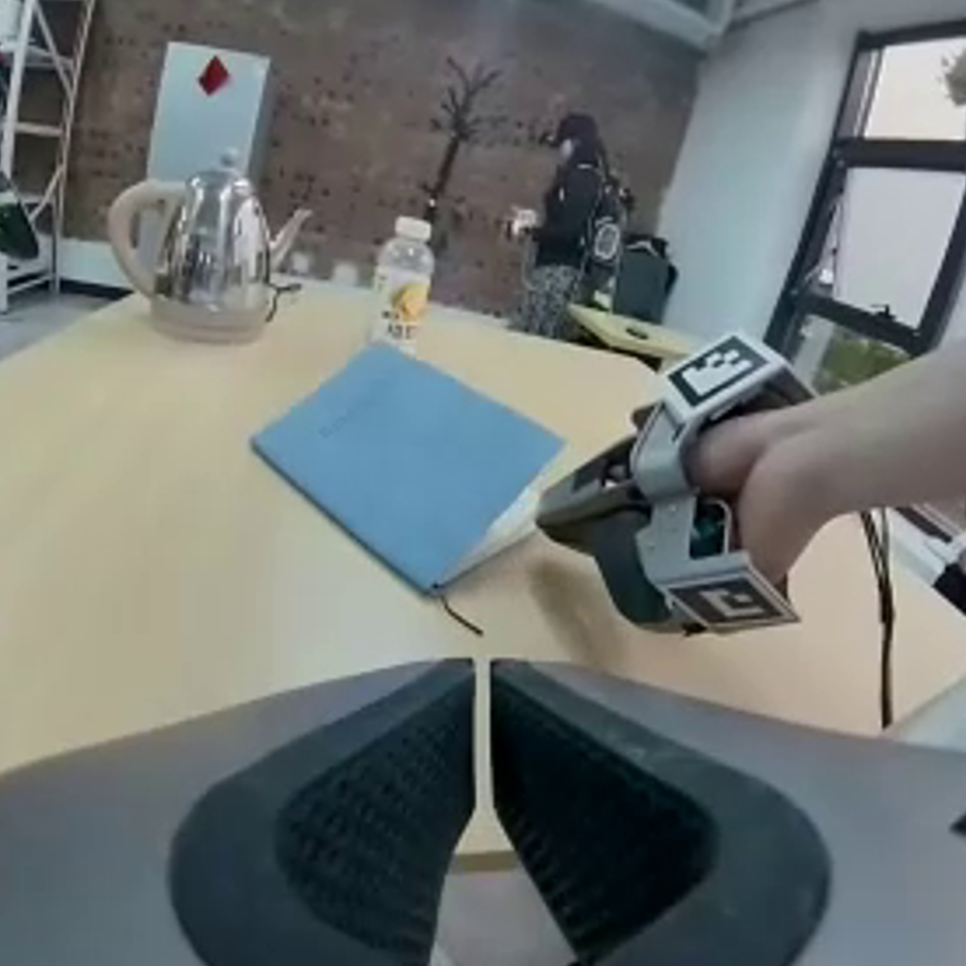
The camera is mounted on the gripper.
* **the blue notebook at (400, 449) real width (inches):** 5.4
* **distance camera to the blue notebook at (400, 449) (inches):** 15.1
